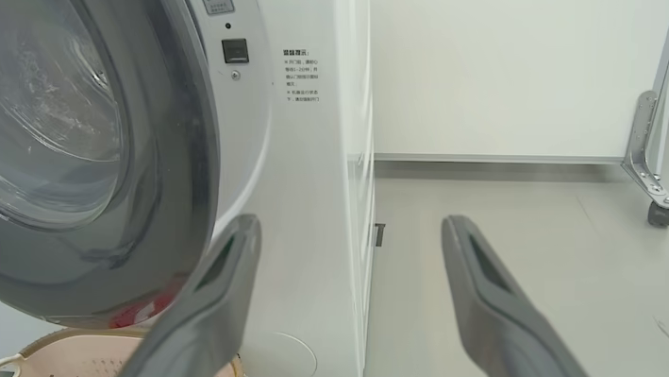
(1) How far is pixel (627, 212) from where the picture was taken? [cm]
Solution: 96.7 cm
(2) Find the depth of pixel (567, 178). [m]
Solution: 1.119 m
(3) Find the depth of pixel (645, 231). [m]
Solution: 0.907 m
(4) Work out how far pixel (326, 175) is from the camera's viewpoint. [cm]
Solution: 43.8 cm
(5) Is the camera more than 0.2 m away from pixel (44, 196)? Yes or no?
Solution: yes
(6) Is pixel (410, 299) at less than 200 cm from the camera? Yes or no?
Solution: yes
